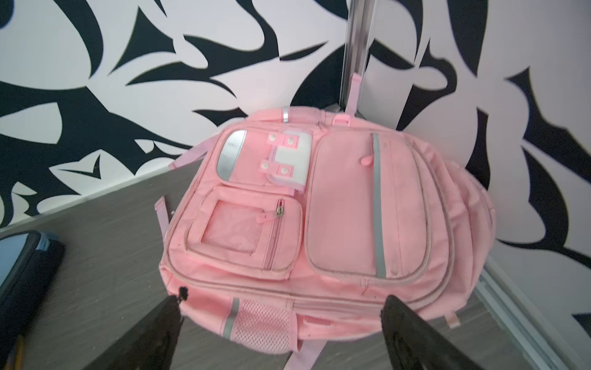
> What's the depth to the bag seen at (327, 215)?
Close to 274 mm.
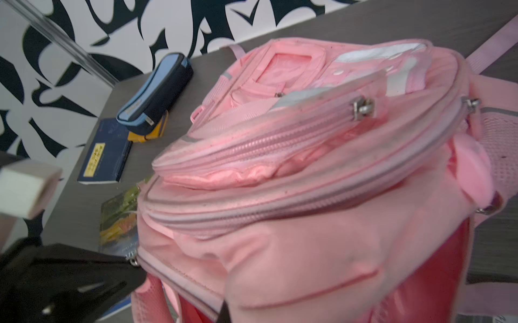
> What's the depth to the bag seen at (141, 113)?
Close to 412 mm.
